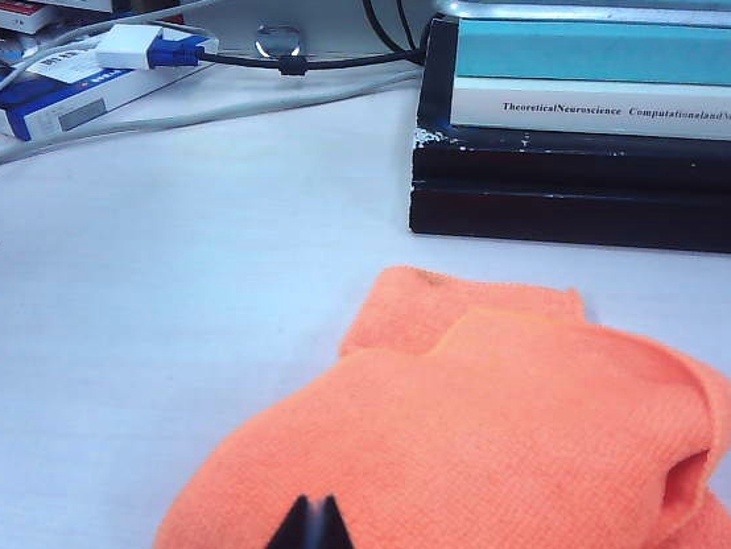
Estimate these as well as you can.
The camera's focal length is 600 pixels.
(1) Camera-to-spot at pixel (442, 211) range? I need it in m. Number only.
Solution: 0.32
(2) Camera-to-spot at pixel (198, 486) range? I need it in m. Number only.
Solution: 0.17
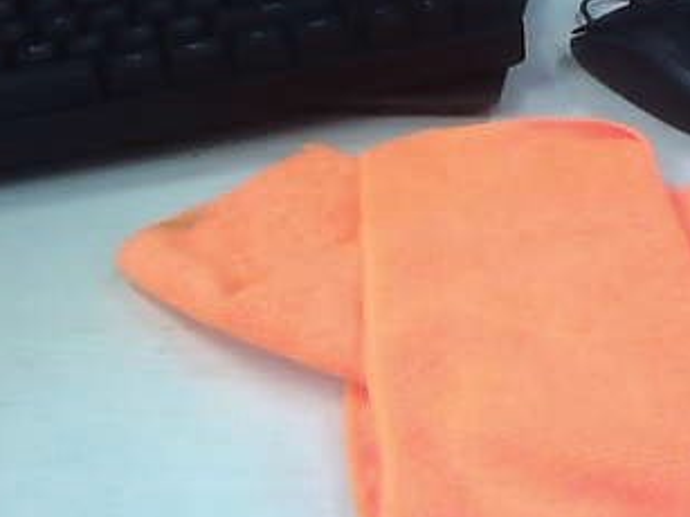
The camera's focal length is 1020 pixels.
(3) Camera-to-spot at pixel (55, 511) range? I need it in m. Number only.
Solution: 0.27
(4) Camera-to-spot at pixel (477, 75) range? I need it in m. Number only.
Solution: 0.42
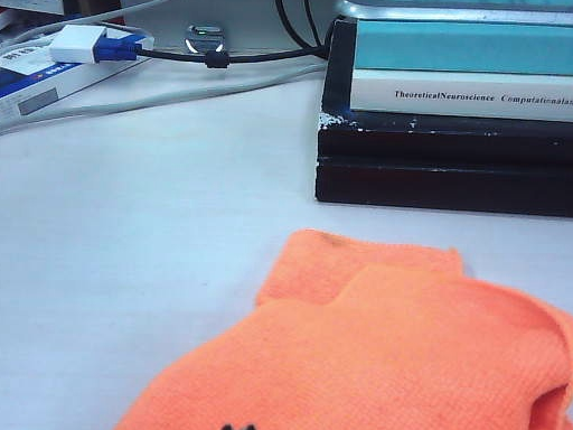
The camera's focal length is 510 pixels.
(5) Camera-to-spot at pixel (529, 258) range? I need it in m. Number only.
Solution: 0.29
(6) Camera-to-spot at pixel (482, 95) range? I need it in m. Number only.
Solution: 0.32
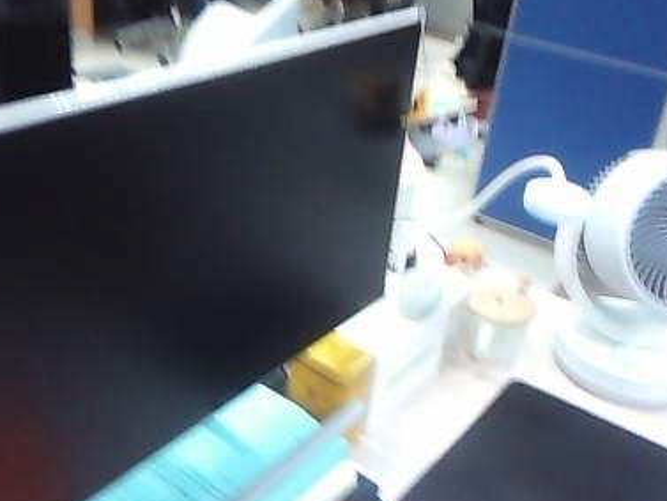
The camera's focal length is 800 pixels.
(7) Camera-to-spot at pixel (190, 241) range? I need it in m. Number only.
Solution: 0.61
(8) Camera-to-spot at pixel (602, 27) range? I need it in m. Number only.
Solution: 2.48
